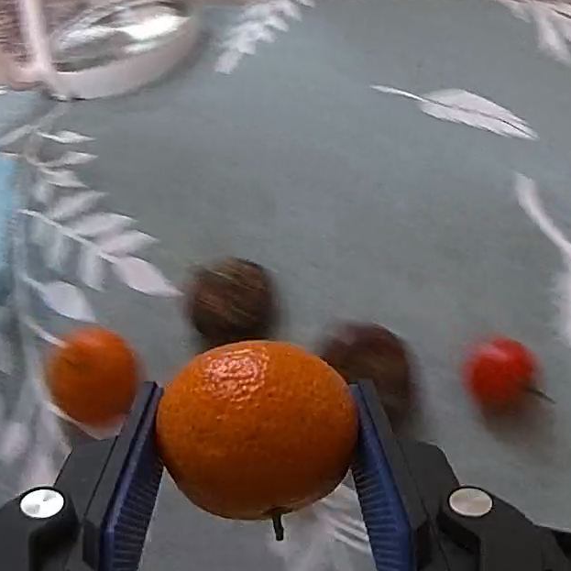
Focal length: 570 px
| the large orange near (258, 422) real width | 3.8 cm |
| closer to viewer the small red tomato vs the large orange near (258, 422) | the large orange |
